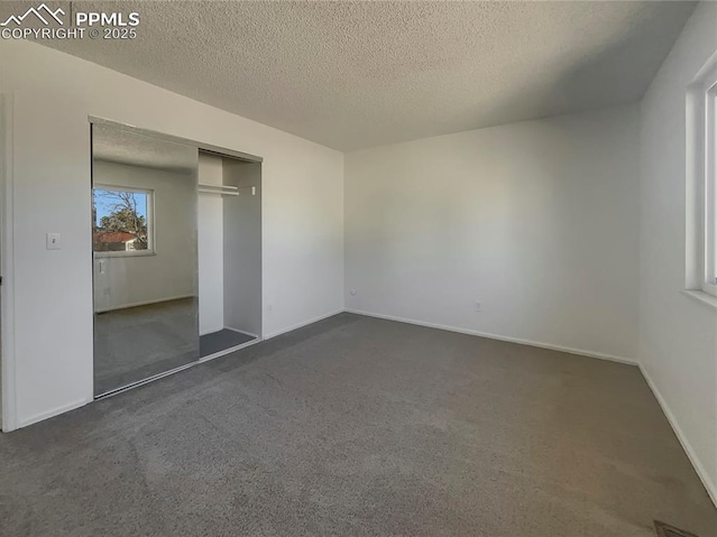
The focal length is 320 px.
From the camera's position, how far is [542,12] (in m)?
1.87

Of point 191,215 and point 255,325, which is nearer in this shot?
point 191,215

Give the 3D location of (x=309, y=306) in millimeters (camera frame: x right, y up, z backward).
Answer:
(-733, -564, -4714)

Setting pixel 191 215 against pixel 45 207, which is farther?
pixel 191 215

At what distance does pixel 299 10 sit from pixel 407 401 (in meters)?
2.75

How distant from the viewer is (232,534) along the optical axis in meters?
1.38

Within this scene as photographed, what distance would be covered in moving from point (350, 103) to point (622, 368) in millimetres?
3785

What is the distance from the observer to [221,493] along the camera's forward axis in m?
1.60

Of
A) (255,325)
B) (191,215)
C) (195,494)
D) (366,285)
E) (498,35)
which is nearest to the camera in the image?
(195,494)

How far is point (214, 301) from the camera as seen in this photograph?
14.0 feet

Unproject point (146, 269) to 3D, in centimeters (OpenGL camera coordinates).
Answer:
(-197, -1, -295)

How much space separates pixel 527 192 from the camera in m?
3.74

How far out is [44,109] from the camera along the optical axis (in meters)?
2.20

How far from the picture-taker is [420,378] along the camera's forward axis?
116 inches

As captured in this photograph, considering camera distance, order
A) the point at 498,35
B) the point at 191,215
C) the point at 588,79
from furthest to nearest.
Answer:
1. the point at 191,215
2. the point at 588,79
3. the point at 498,35

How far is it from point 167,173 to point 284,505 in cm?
289

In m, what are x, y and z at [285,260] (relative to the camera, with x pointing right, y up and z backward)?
(-0.98, 0.11, -4.26)

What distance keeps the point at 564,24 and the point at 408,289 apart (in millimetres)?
3364

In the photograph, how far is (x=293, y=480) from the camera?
1.69 metres

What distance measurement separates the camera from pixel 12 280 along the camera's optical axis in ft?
6.88

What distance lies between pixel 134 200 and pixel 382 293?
338 centimetres

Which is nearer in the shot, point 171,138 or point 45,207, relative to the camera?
point 45,207

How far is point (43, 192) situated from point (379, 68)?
2608 mm
